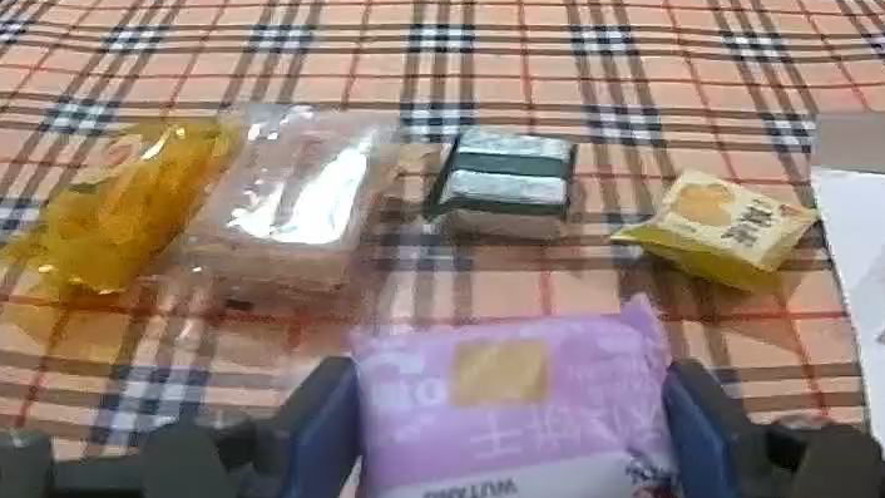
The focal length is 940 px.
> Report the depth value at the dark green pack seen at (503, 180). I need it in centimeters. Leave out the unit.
40.1
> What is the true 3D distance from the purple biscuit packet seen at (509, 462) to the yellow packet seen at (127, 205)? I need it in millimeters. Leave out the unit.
269
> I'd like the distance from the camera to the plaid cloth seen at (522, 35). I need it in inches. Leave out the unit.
22.5
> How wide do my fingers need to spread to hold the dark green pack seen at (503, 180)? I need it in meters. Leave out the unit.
0.060
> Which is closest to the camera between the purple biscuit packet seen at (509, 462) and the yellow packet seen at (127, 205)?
purple biscuit packet
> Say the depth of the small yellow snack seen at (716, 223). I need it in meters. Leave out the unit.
0.381
